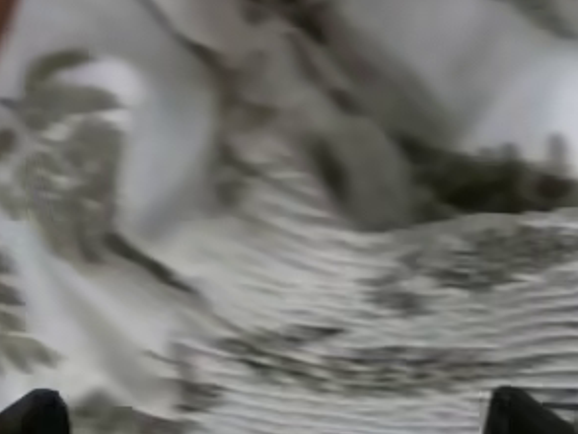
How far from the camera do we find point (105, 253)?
206mm

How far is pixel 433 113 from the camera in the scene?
0.200 metres

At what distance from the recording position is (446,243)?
0.665 feet

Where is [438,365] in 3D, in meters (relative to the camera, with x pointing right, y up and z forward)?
(0.048, -0.048, 0.210)

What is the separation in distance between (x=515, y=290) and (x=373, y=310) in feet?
0.148

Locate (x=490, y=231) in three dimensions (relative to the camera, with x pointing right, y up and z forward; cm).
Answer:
(6.2, -0.4, 20.2)

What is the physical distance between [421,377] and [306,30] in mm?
117

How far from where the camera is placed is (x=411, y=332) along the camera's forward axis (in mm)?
209

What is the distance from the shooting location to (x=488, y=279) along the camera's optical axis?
0.205 m

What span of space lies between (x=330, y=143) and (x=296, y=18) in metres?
0.040

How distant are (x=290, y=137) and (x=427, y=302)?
68 millimetres

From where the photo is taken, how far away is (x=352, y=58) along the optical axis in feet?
0.651

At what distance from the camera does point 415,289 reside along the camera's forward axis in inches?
8.09

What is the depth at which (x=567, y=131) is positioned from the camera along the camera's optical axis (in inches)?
7.76

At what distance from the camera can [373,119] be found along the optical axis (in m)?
0.201

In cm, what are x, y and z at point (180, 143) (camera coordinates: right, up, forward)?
(-3.4, 2.3, 19.8)
